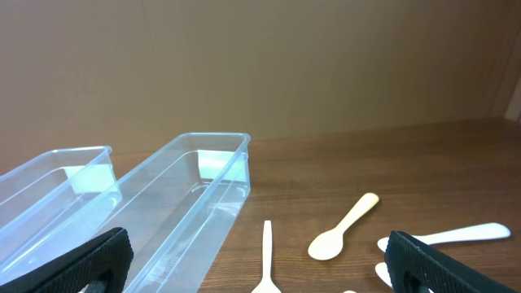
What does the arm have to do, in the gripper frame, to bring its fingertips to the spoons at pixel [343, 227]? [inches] It's 4.2 inches to the right, 6.4 inches down and 7.4 inches forward in the gripper's frame.
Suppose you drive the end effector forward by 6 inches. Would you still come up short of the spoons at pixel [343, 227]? Yes.
